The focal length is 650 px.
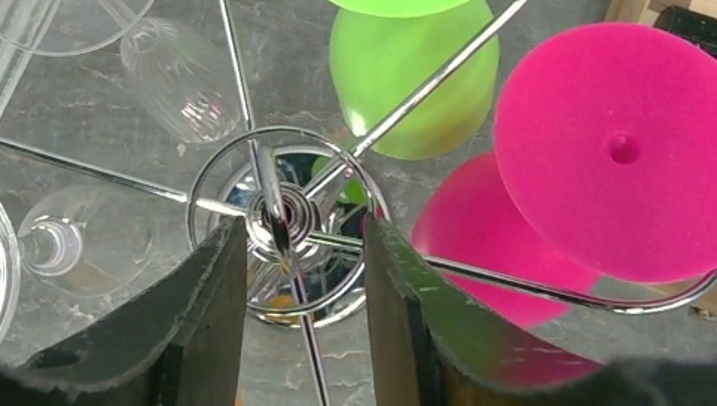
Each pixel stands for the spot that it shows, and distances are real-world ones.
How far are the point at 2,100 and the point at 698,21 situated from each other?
546mm

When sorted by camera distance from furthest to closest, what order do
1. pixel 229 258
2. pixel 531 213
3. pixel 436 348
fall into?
pixel 531 213
pixel 229 258
pixel 436 348

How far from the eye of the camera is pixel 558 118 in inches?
7.30

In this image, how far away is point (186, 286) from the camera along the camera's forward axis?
0.102 m

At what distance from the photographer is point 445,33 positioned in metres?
0.242

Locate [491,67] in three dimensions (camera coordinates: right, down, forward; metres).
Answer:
(0.057, -0.059, 0.281)

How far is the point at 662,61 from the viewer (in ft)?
0.618

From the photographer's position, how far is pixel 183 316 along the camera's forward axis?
9.0 centimetres

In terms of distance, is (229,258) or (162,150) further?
(162,150)

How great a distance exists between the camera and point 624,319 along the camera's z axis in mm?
522

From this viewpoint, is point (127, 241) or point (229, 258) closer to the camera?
point (229, 258)

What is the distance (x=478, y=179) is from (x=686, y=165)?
97 millimetres

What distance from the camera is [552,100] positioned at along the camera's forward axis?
18.7 centimetres

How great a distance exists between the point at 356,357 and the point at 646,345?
22.4cm

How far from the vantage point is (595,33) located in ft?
0.623

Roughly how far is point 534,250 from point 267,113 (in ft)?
1.034

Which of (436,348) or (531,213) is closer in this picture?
(436,348)

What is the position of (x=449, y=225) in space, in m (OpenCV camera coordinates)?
(0.038, 0.009, 0.281)

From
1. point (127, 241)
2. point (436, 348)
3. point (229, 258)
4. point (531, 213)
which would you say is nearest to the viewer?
point (436, 348)

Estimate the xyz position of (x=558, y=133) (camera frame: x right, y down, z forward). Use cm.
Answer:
(5.6, -2.0, 18.4)

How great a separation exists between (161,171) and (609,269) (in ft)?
1.331

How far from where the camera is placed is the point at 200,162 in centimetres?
51.0

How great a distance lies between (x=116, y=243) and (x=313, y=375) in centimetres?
18.5
